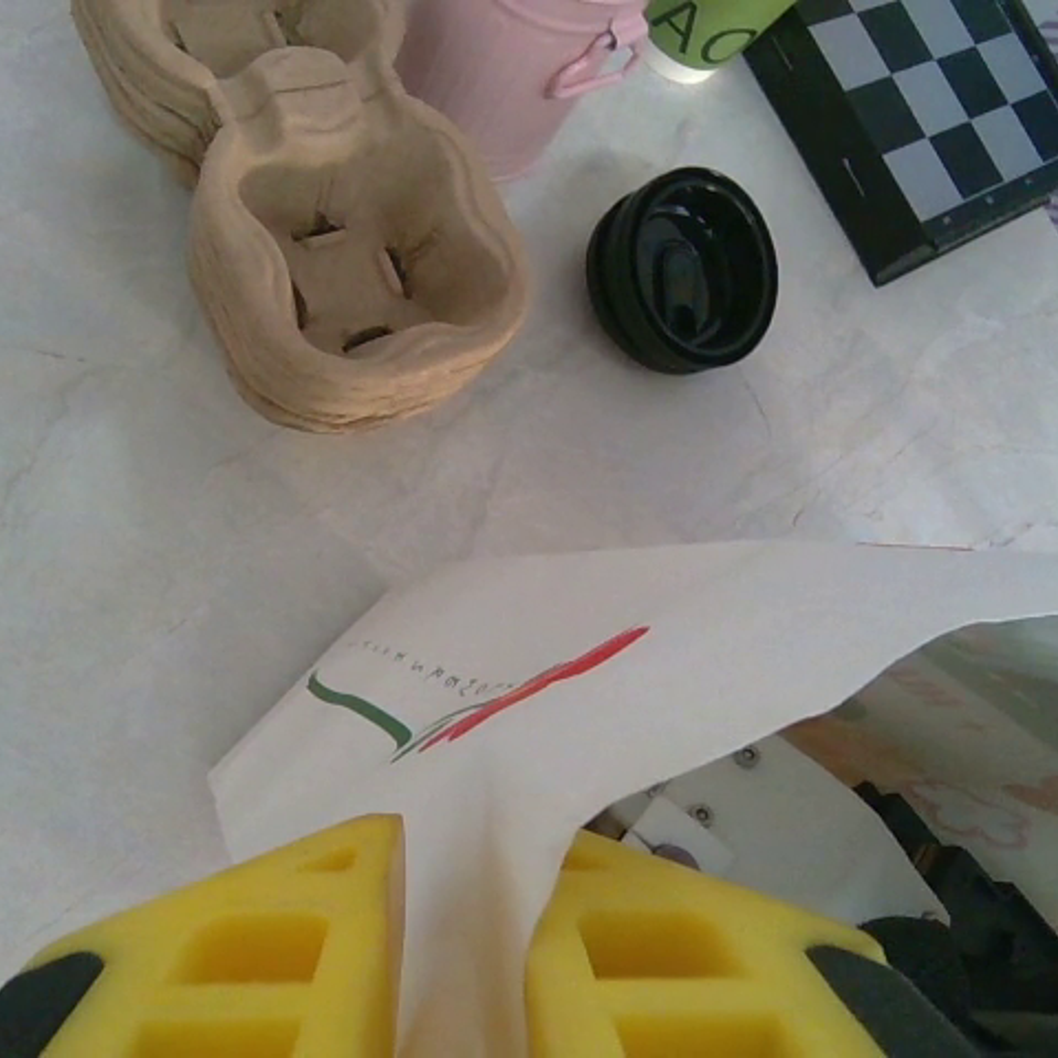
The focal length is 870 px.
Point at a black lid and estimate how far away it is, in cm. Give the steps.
Location: (682, 263)
Edges: (641, 191), (727, 363)
Span in the image = sqrt((727 - 641)^2 + (363 - 191)^2) = 192 px
Actual span ≈ 8.5 cm
Depth = focal length * actual span / span in the image = 870 * 8.5 / 192 = 38.5 cm
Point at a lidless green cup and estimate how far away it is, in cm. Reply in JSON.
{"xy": [697, 34], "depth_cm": 43.7}
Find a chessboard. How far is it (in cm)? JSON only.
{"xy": [931, 111], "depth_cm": 47.4}
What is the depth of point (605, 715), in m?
0.094
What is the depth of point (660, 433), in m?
0.416
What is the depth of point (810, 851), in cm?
20.0
